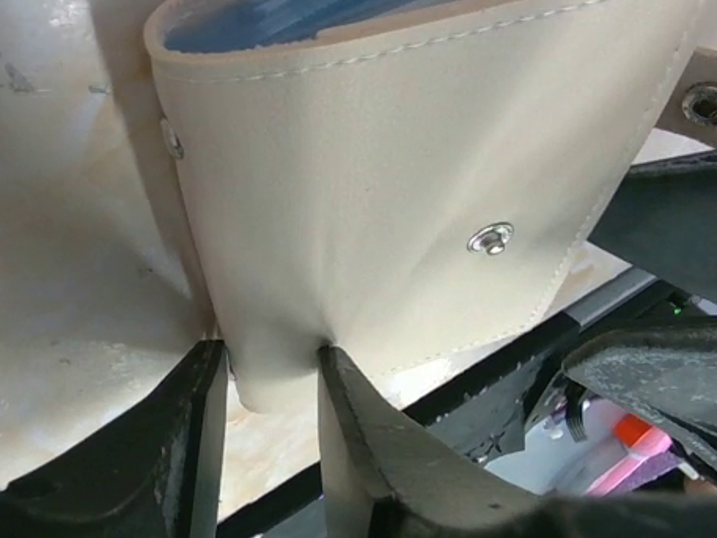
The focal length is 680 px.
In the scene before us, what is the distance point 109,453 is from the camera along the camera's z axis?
8.2 centimetres

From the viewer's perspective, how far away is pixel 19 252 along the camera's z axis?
0.320ft

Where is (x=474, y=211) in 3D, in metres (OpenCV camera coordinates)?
(0.020, -0.010, 0.123)

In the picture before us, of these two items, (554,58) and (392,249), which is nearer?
(554,58)

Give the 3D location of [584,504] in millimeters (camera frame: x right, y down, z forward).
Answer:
(11, 11, 34)

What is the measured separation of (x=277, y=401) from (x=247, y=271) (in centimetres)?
5.2

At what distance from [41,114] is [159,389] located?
4.8 centimetres

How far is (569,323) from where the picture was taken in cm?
36.3

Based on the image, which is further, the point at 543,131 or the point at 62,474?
the point at 543,131

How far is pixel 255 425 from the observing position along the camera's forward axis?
0.194m

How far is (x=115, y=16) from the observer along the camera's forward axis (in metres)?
0.084

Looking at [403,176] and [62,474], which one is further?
[403,176]

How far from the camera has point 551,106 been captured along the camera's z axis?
108 millimetres

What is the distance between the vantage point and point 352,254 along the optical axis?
120 mm

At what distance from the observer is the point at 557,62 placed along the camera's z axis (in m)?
0.101

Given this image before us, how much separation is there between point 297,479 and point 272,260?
0.167 m

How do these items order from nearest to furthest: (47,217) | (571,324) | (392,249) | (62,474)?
1. (62,474)
2. (47,217)
3. (392,249)
4. (571,324)

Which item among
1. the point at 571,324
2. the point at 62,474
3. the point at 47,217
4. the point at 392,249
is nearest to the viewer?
the point at 62,474

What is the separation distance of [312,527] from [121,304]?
20.7 centimetres

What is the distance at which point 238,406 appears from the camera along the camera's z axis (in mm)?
179

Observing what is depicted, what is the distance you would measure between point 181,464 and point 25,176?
4.5 cm

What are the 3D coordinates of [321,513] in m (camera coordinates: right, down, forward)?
(-0.017, 0.106, 0.292)
